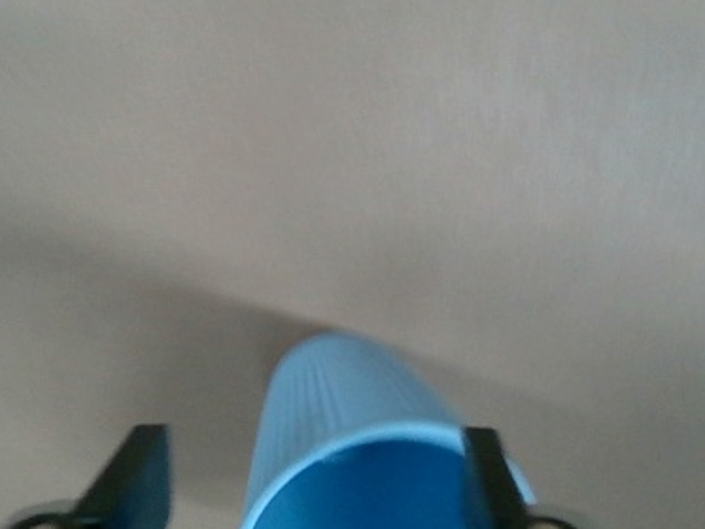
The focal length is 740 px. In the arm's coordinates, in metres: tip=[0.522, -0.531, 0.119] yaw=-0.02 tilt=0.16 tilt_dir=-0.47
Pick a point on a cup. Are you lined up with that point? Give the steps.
Cup: pixel (343, 478)
Spot straight below the gripper: (305, 442)
Offset right in the image ≈ 0.017 m
Offset up in the image ≈ -0.052 m
Image right, in the arm's axes = (cos(yaw), sin(yaw)) = (cos(-0.02), sin(-0.02)) = (1.000, -0.020)
Image up, in the arm's axes = (-sin(yaw), cos(yaw)) = (0.020, 1.000)
Move = offset right × image right + offset up × image up = 0.017 × (1.000, -0.020) + (-0.052) × (0.020, 1.000) = (0.016, -0.052) m
Goal = tip + move = (0.522, -0.531) + (0.016, -0.052) = (0.538, -0.583) m
Distance to move = √(0.016² + (-0.052)²) = 0.054 m
Lined up (within 0.02 m)? 0.054 ≥ 0.02, so no
